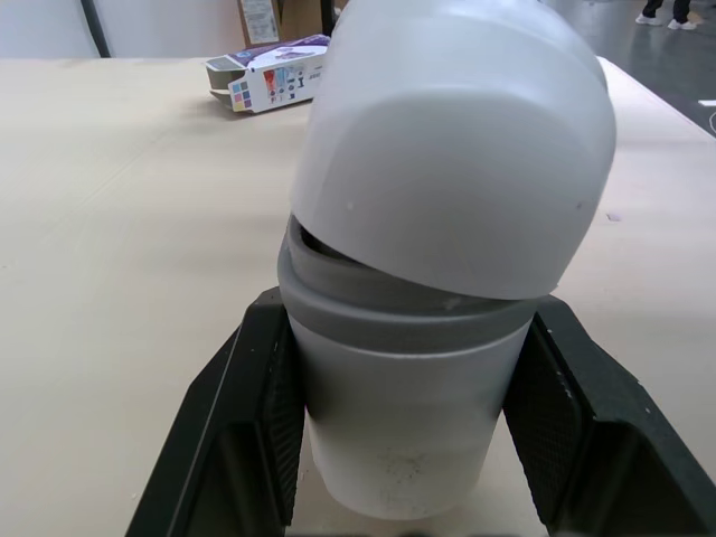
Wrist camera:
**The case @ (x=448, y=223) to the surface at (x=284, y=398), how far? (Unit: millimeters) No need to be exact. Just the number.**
37

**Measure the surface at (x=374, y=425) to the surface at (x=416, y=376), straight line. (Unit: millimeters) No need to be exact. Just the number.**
15

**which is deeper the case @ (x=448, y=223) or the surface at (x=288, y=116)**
surface at (x=288, y=116)

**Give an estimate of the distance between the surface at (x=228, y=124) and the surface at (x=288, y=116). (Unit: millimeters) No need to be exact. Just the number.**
47

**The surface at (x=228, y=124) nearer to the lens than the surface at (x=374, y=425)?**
no

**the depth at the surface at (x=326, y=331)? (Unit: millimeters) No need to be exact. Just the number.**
64

